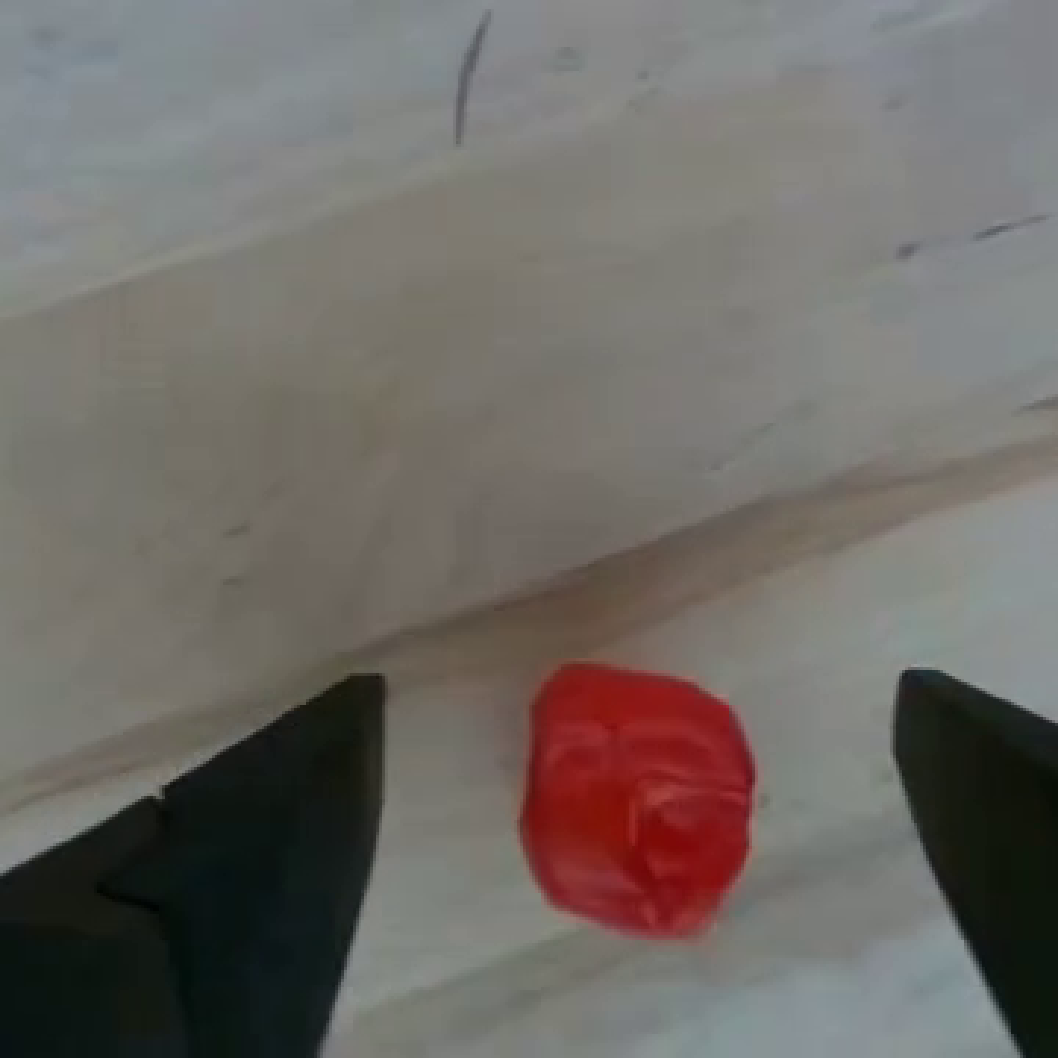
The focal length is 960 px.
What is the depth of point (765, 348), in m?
0.11
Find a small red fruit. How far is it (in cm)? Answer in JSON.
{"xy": [639, 794], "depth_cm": 9.4}
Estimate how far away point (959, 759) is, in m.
0.09
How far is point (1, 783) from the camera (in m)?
0.11
